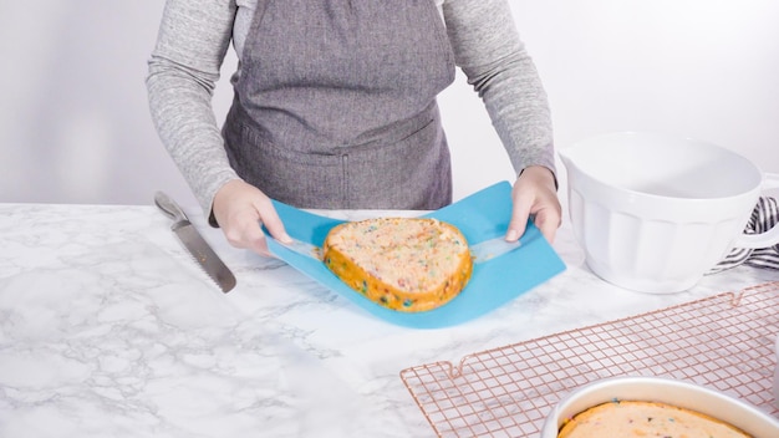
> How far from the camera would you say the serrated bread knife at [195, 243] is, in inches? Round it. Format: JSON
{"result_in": 67}
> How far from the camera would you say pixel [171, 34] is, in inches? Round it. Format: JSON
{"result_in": 73}
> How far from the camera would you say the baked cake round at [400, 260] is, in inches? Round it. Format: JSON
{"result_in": 64}
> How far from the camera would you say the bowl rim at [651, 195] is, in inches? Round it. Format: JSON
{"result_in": 60}
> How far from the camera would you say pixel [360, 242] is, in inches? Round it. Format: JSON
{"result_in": 65}
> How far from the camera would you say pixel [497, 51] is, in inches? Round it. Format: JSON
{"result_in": 80}
